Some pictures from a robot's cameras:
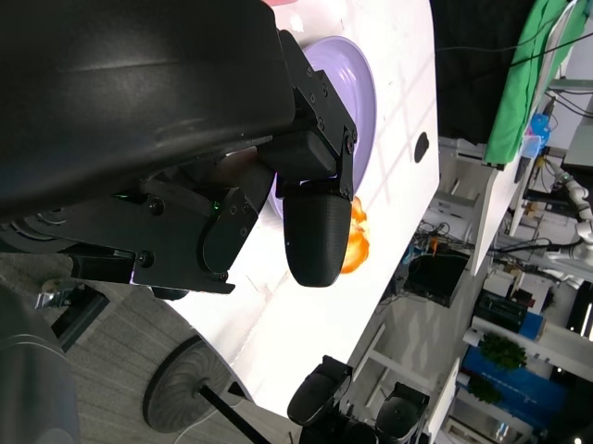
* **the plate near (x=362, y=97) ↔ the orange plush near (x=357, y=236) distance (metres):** 0.17
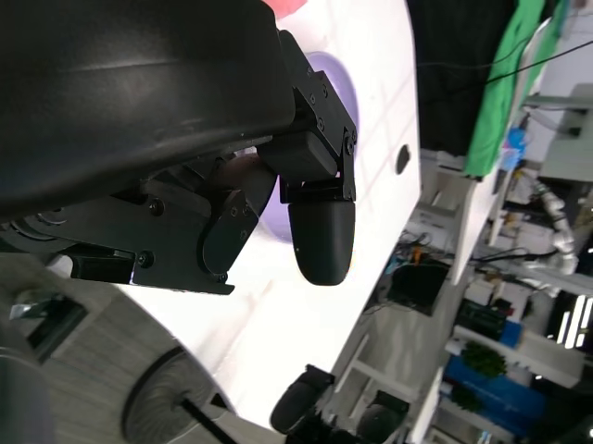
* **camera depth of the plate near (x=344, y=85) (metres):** 0.41
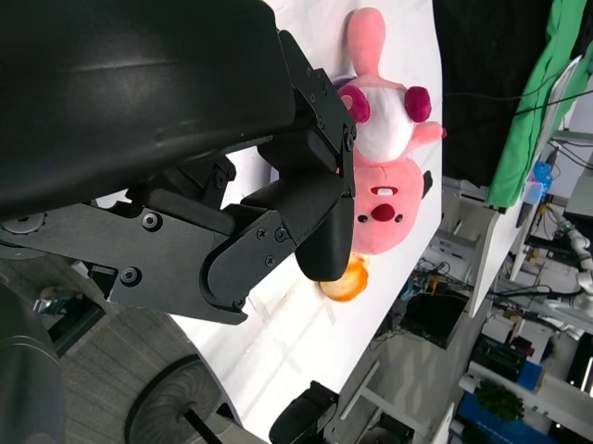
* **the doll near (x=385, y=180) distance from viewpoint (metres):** 0.36
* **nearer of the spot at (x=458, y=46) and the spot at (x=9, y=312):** spot at (x=9, y=312)
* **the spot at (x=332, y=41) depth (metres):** 0.37
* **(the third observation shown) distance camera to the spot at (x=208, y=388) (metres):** 1.44
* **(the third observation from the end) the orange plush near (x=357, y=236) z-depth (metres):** 0.49
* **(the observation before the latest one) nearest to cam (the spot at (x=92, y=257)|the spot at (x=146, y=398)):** spot at (x=92, y=257)
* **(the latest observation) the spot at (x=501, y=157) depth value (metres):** 0.93
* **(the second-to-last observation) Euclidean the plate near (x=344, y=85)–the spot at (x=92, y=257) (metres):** 0.38
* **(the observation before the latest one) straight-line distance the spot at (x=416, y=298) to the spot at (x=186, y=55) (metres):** 2.60
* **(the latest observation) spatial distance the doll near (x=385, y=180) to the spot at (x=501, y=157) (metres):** 0.72
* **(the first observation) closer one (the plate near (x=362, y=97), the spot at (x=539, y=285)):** plate near (x=362, y=97)
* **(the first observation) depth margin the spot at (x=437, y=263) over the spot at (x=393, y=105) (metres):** 1.96
